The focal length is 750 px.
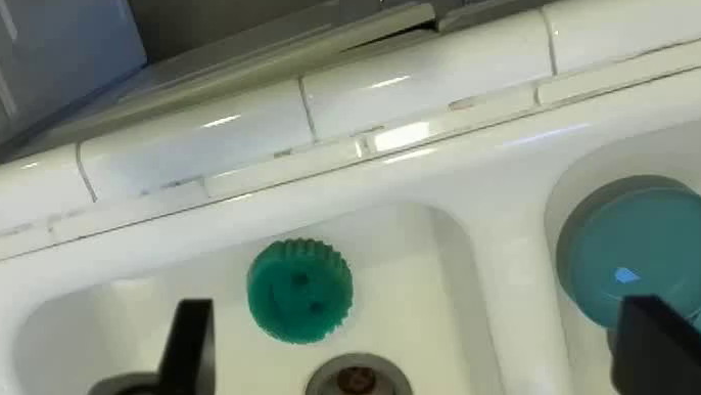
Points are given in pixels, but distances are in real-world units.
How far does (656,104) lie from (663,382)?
1.271 ft

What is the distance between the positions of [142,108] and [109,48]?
0.586 metres

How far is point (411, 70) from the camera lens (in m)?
0.481

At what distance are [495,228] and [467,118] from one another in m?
0.093

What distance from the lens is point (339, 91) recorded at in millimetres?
481

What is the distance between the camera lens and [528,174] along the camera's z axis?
0.525 m

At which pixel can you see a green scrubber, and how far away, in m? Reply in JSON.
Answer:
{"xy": [298, 294], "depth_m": 0.701}

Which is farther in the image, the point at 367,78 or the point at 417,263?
the point at 417,263

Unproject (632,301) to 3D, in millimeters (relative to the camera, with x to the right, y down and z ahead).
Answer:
(57, 22, 159)

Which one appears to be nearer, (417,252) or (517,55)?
(517,55)

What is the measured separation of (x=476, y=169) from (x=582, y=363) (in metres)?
0.278

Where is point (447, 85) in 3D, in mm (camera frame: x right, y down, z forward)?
(60, -70, 483)

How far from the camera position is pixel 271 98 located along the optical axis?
18.98 inches

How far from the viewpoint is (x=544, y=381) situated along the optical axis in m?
0.589

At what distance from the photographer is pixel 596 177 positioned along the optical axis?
0.635m

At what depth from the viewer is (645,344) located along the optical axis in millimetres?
152

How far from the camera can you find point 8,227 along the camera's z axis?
0.498 meters

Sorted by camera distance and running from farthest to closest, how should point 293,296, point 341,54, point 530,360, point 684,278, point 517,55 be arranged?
point 293,296
point 684,278
point 530,360
point 341,54
point 517,55
